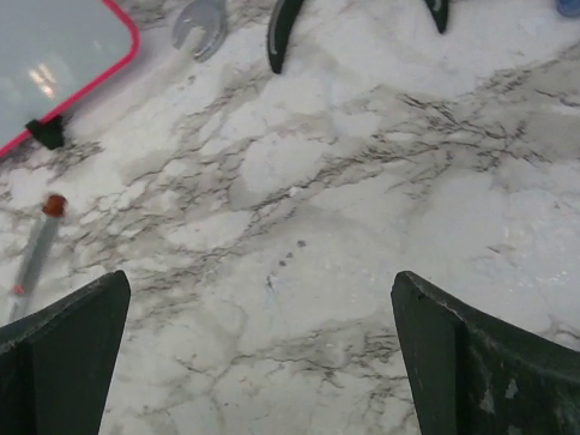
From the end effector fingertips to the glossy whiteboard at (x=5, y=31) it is 32.9 centimetres.
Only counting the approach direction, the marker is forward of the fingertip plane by 19.1 centimetres.
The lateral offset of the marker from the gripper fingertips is 20.6 centimetres to the left.
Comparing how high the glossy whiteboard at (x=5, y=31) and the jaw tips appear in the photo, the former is higher.
